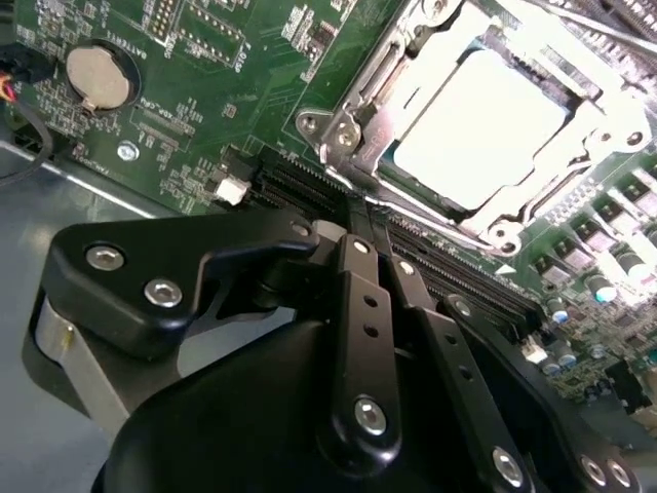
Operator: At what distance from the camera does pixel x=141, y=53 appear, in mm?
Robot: Approx. 131 mm
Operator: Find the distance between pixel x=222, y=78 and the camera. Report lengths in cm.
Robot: Approx. 13.4 cm
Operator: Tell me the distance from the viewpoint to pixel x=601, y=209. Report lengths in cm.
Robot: Approx. 15.2 cm
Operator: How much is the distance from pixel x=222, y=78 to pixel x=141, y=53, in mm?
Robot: Approx. 27 mm
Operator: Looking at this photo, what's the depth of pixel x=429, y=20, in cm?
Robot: Approx. 11.4 cm
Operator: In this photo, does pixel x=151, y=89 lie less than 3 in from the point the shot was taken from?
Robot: No
